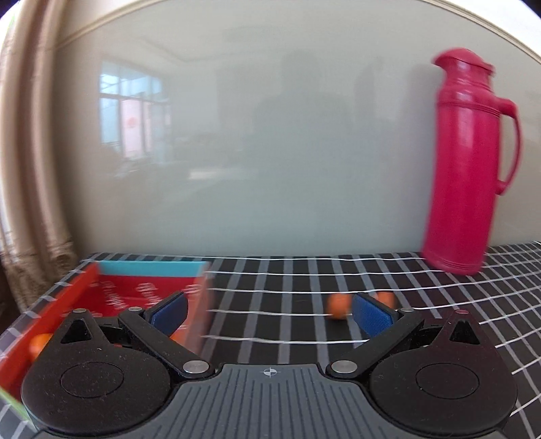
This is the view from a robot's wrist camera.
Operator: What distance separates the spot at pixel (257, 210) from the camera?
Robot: 44.7 centimeters
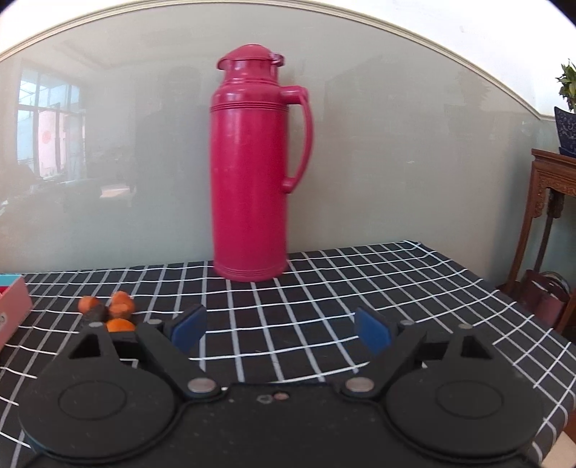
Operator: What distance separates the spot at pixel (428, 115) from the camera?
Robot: 54.1 centimeters
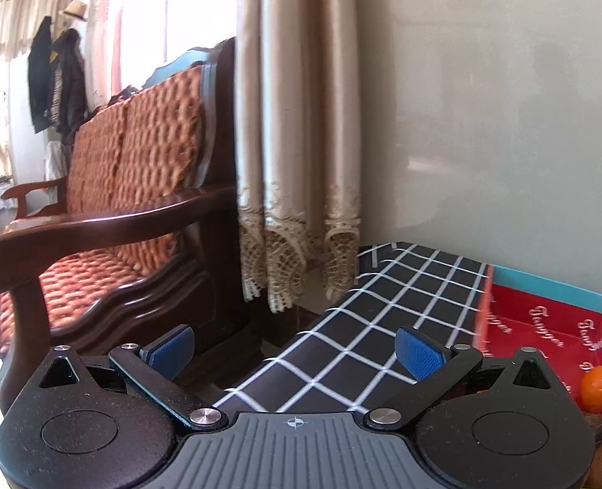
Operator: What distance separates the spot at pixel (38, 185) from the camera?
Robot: 139.3 centimeters
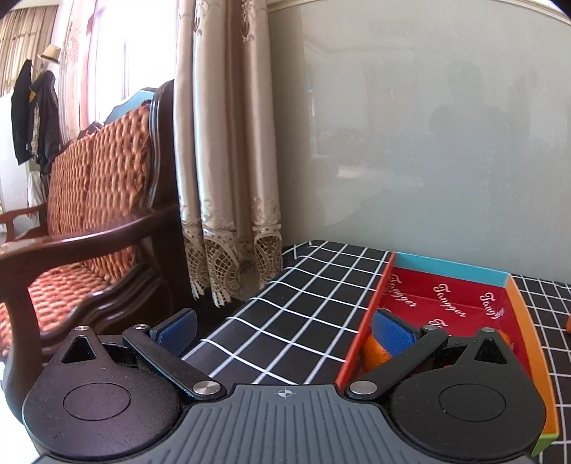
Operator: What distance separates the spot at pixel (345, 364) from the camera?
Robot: 15.9 centimeters
